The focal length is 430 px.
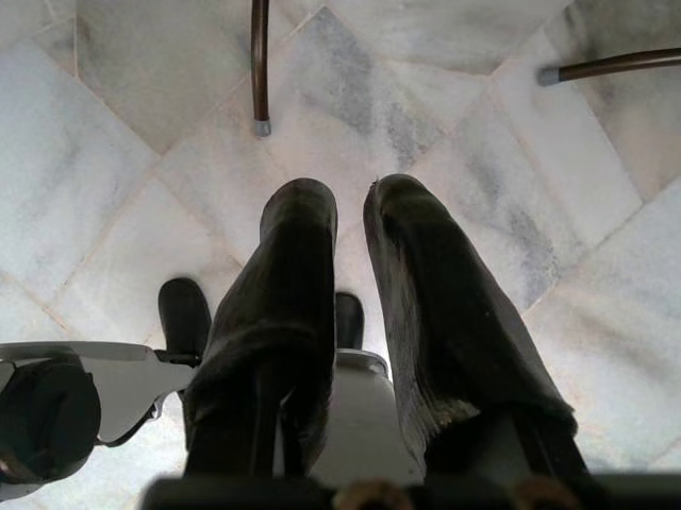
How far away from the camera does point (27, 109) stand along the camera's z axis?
24.58 inches

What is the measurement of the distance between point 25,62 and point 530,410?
805 mm

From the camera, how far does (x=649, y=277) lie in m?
0.662

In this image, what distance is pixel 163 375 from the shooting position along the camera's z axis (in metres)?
0.431

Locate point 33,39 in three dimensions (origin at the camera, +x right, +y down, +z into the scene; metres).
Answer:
(-0.451, -0.316, 0.628)

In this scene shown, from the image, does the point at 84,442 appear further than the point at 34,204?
No

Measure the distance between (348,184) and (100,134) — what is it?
373 millimetres

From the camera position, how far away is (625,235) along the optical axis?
65.8 cm

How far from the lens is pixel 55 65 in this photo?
62.8cm

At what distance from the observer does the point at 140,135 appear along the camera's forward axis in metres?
0.628

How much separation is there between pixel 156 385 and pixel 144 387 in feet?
0.061

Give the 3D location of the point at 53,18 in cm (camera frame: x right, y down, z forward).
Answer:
(-42.3, -34.8, 63.0)

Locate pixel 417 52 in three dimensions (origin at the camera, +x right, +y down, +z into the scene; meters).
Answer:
(0.120, -0.306, 0.647)

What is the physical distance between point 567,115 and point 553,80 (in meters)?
0.058

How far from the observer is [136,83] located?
63.0 centimetres

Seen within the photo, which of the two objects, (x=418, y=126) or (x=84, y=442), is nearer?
(x=84, y=442)

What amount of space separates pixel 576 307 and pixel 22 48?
3.019ft

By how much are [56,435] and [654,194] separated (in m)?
0.810

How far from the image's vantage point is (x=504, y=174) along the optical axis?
0.648 metres

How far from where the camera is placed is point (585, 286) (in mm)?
658

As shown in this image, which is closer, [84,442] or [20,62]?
[84,442]
